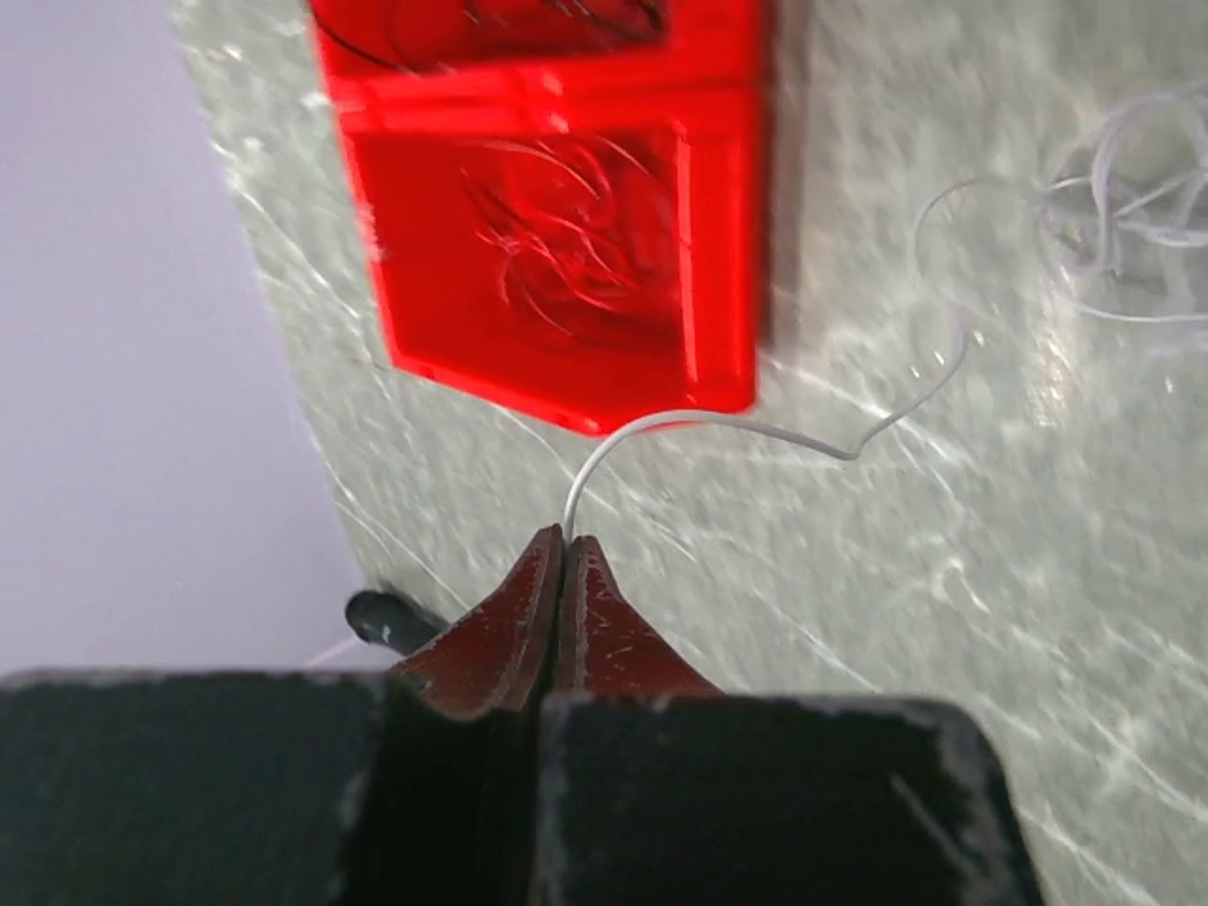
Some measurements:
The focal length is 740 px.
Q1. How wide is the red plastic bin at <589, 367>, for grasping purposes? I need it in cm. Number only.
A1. 11.5

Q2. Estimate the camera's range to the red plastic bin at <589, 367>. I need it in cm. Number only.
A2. 32.4

